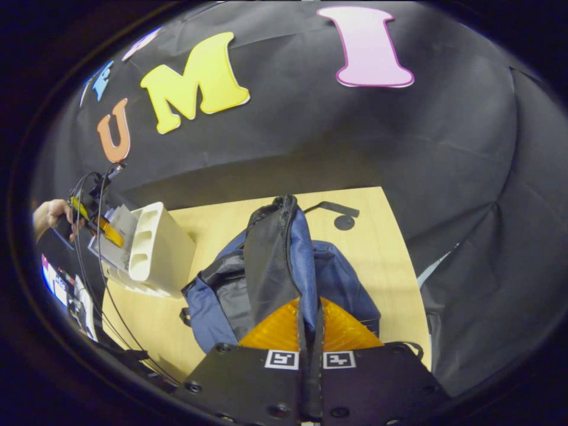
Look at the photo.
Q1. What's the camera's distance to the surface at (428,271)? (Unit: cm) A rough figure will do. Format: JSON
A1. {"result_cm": 76}

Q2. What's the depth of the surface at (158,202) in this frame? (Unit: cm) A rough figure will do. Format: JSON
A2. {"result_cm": 47}

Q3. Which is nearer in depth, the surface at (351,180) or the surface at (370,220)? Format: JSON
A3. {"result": "surface at (370,220)"}

